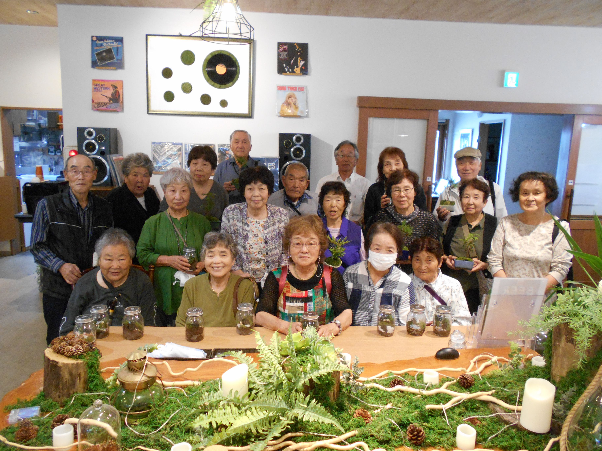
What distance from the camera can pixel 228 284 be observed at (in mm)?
2418

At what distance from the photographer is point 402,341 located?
1.98m

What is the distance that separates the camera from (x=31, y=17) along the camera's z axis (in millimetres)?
5438

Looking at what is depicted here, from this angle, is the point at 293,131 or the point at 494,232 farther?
the point at 293,131

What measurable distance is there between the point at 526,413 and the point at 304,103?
421cm

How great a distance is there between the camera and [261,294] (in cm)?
245

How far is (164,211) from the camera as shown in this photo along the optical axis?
322 cm

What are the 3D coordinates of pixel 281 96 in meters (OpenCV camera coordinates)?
(-0.22, -1.50, 4.90)

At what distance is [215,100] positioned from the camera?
4.88 metres

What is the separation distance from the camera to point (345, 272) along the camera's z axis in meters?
2.48

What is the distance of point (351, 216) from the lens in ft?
13.4

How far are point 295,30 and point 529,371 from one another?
439 cm

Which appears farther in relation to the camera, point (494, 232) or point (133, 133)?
point (133, 133)

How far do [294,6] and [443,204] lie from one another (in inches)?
105

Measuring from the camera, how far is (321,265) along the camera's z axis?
239cm

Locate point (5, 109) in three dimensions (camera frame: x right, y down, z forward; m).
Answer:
(-4.44, -1.74, 6.37)

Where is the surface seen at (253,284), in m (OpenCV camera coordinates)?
(-0.28, 0.34, 2.45)

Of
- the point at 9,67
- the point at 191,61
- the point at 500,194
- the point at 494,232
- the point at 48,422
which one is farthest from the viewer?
the point at 9,67

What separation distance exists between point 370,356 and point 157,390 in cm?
89

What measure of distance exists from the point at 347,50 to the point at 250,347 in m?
4.02

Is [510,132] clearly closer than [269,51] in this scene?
No

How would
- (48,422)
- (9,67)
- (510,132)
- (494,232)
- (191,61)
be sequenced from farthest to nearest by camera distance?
(510,132) > (9,67) > (191,61) > (494,232) > (48,422)

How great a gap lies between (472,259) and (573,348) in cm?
179
